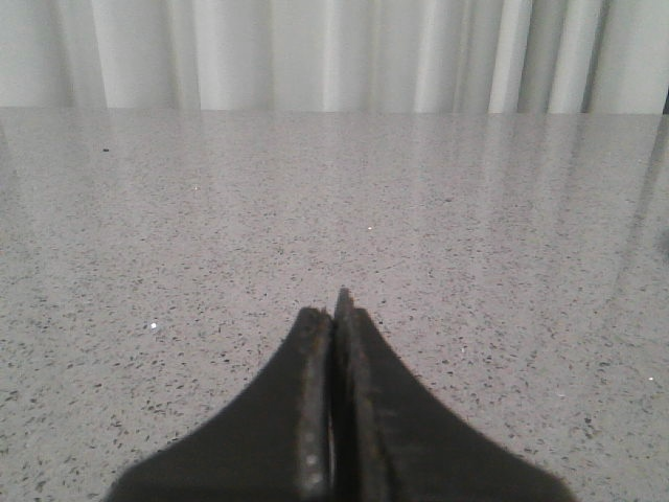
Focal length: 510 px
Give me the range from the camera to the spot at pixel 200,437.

6.7 cm.

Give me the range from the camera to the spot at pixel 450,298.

27.9 cm.

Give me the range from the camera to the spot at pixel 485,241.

34.2 cm.

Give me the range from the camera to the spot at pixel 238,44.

68.3 cm.

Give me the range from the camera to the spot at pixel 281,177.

46.0 cm.

